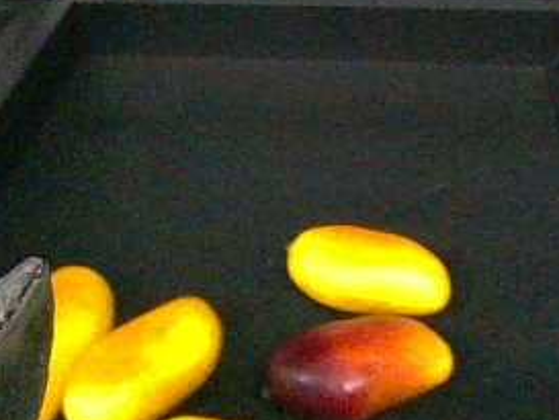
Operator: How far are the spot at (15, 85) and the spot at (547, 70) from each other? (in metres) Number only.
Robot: 0.545
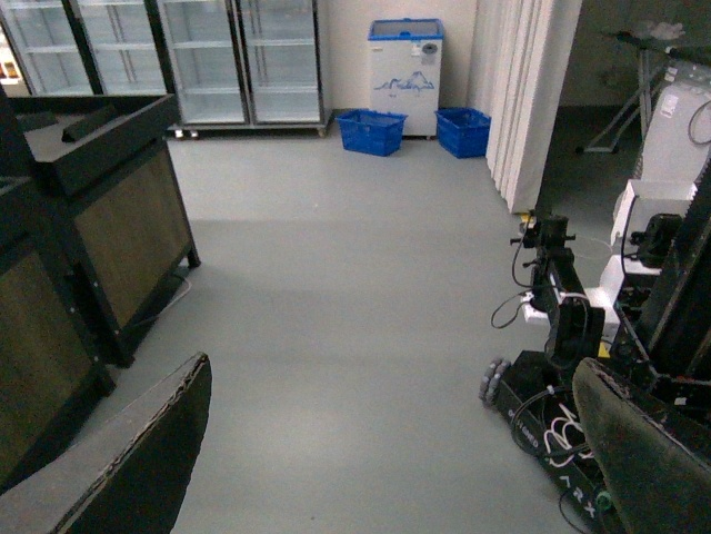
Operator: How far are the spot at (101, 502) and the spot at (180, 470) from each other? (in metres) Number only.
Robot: 0.023
